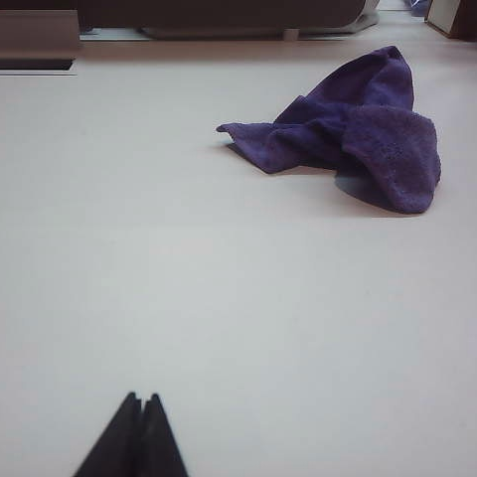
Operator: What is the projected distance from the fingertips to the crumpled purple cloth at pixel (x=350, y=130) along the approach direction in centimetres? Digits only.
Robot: 28.9
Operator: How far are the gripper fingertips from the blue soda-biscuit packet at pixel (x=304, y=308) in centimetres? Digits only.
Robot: No blue soda-biscuit packet in view
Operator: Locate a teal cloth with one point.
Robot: No teal cloth in this image
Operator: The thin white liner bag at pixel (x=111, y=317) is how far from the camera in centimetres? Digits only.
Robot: Not in this picture
